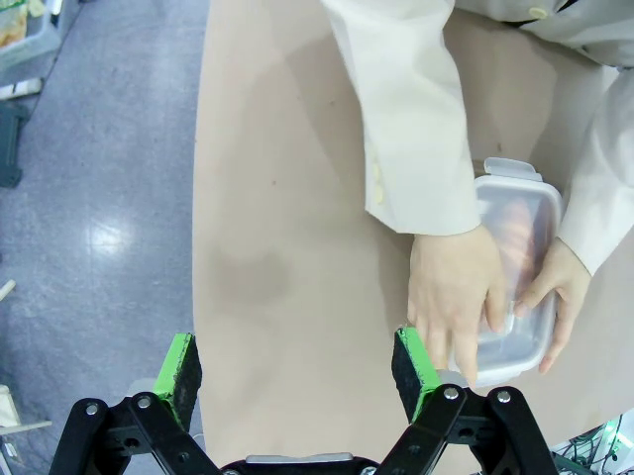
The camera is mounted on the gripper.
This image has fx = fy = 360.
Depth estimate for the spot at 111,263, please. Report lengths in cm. 115.1cm from the camera.
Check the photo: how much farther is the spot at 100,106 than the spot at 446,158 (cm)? I'd say 84.4cm.
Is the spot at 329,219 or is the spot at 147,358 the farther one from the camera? the spot at 147,358
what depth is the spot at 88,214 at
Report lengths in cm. Its depth is about 112.4cm.
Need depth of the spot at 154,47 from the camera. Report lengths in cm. Looks like 107.6cm.
